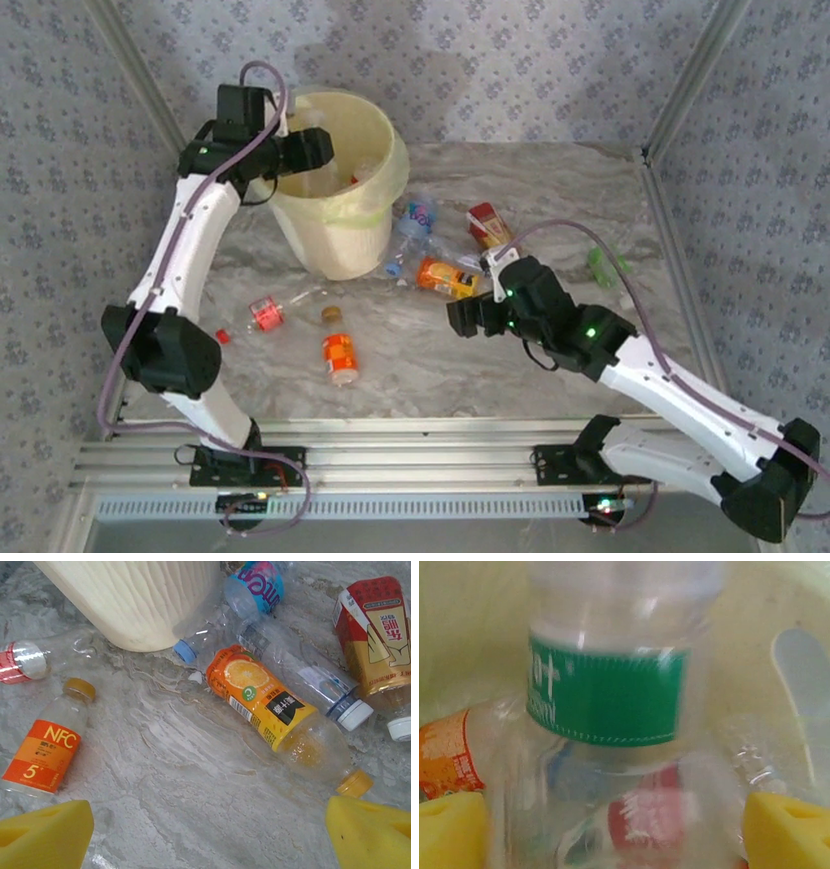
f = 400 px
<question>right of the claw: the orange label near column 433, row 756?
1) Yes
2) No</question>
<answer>2</answer>
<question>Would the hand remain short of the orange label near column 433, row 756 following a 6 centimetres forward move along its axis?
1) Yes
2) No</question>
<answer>1</answer>
